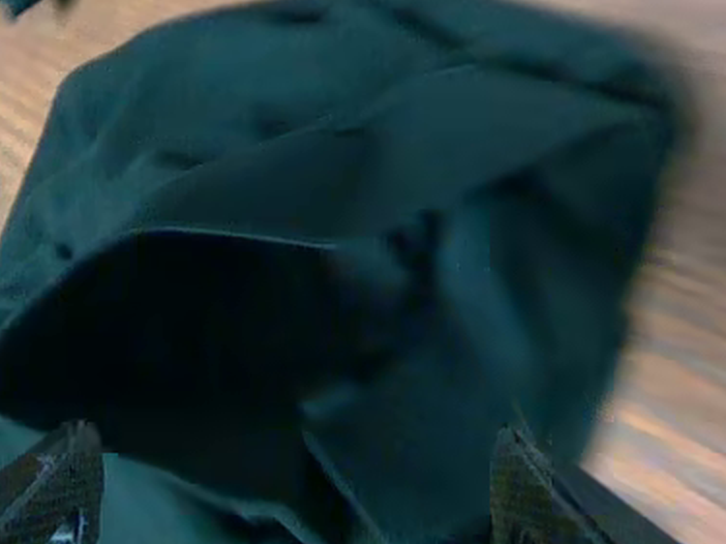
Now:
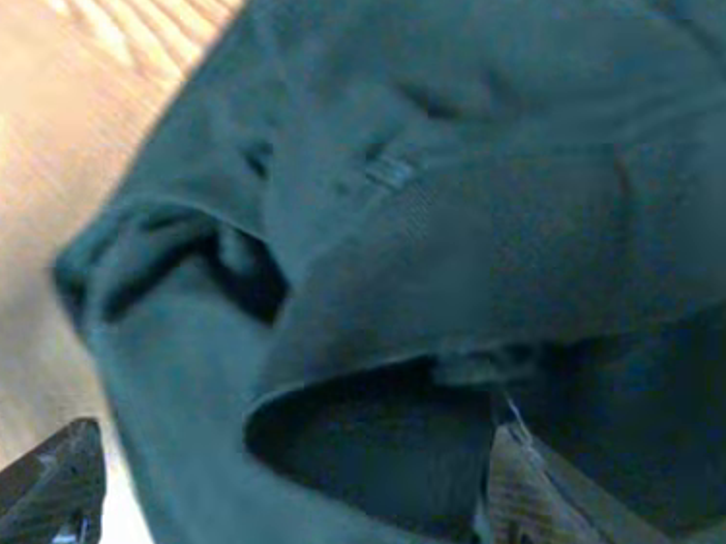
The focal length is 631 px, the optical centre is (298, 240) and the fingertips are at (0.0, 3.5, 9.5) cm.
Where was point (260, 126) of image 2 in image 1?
[74, 215]
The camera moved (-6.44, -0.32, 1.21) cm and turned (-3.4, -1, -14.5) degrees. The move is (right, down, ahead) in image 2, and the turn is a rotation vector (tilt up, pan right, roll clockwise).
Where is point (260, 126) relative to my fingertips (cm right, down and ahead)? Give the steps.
Match in image 1: (74, 215)
Lens distortion: small
Corrected for the turn = (74, 215) rotated by (3.4, 1, 14.5) degrees = (103, 124)
Shift in x = 103 - 260 = -157 px
Pixels from centre = 103 - 298 = -195 px
Depth = (focal length * move right - pixels from centre * move ahead) / shift = (631 * (-6.44) - (-195) * 1.21) / (-157) = (-4063.64 - (-235.95)) / (-157) = -3827.69 / (-157) = 24.4 cm
Right of the camera = (x - centre x) * depth / focal length = (260 - 298) * 24.4 / 631 = -1.5 cm
Down from the camera = (y - centre y) * depth / focal length = (126 - 240) * 24.4 / 631 = -4.4 cm
Offset = (right, down, depth) - fingertips = (-1.5, -4.4, 24.4) - (0.0, 3.5, 9.5) = (-1.5, -7.9, 14.9) cm
Between the fingers? no
